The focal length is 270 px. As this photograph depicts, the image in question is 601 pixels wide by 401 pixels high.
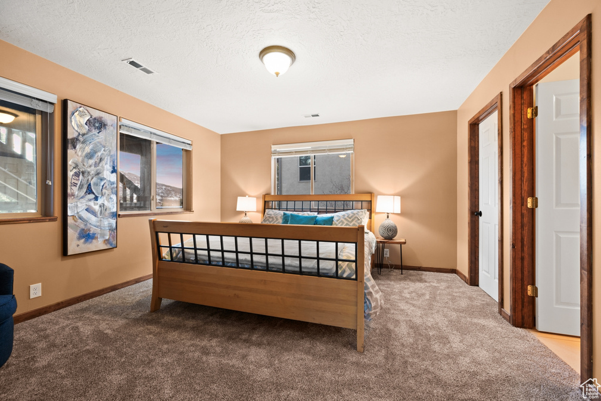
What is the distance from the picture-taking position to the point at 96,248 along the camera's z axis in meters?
3.01

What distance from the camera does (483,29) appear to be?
2.15 meters

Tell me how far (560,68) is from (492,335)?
2261 mm

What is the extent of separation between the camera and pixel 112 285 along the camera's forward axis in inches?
128

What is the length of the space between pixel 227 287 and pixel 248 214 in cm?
293

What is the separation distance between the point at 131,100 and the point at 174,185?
4.54 feet

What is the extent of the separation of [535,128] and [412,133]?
2031 mm

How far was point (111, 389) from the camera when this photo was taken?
152cm

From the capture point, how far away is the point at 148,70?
9.19ft

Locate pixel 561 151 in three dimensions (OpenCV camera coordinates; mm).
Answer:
(2062, -392, 2100)

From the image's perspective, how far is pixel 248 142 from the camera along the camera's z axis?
518 centimetres

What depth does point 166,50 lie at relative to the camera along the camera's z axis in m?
2.45

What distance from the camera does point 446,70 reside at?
2795 mm

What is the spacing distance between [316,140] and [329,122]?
1.26 ft

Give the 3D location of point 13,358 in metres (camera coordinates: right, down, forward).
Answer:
(-1.96, 1.08, 1.83)

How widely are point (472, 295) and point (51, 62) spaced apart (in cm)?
505

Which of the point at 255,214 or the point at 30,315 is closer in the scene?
the point at 30,315

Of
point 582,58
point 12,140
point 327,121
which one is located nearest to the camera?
point 582,58

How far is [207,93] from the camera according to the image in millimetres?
3396

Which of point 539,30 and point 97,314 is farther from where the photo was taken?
point 97,314

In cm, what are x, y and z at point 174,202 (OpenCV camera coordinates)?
(-207, 3, 439)

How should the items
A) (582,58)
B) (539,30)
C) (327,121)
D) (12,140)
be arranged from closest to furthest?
(582,58), (539,30), (12,140), (327,121)

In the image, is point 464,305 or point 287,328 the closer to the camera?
point 287,328
